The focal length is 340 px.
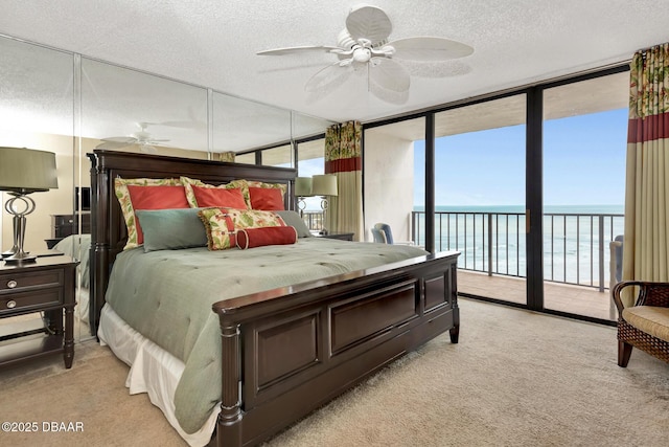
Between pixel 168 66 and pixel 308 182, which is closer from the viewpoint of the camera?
pixel 168 66

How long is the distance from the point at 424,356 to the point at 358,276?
1.09 metres

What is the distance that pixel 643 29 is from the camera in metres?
2.51

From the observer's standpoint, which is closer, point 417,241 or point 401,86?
point 401,86

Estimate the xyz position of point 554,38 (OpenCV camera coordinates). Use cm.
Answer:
(172, -144, 264)

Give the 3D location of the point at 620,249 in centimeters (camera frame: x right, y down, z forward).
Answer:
(264, 24, 313)

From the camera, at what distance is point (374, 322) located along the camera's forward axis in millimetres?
2008

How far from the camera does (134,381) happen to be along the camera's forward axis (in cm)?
196

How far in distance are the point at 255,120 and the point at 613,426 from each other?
4186 millimetres

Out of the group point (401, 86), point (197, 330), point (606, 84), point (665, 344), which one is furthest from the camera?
point (606, 84)

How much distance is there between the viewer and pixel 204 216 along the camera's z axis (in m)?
2.61

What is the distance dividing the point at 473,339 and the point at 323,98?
3.07m

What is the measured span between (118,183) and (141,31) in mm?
1182

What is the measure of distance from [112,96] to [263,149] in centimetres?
180

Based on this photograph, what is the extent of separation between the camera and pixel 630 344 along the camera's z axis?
2.28 meters

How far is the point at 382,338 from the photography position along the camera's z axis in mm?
2053

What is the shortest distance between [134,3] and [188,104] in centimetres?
141

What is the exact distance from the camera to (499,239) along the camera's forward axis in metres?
5.38

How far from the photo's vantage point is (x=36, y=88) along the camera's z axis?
8.75 ft

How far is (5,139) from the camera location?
2539 millimetres

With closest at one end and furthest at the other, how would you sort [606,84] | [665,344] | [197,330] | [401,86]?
[197,330]
[665,344]
[401,86]
[606,84]

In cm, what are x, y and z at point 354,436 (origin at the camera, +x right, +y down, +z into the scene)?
(10, 101, 161)

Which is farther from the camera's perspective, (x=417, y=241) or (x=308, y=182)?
(x=417, y=241)
